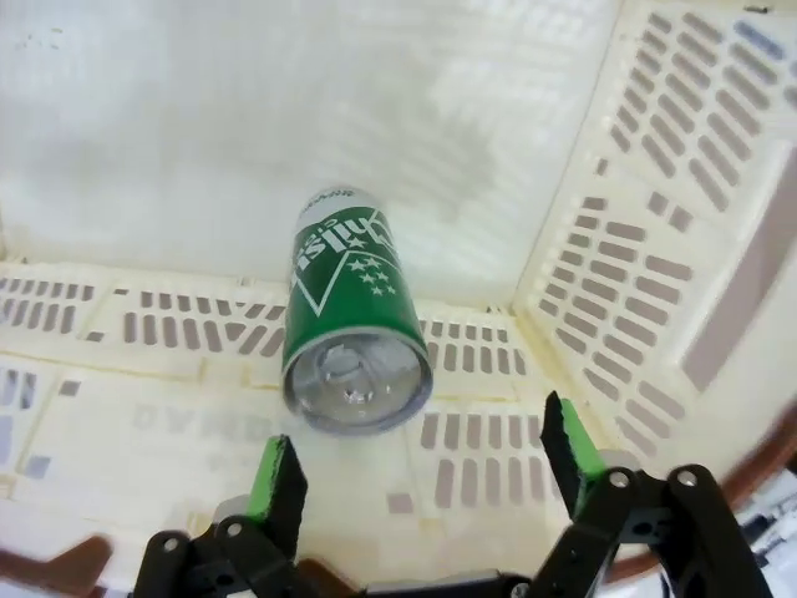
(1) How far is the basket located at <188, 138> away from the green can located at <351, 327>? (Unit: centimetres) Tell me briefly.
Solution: Approximately 15.3cm.
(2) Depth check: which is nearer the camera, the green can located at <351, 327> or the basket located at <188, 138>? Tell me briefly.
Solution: The green can is the nearer one.
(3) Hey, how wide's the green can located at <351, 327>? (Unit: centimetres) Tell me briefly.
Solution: I'd estimate 4.9cm.
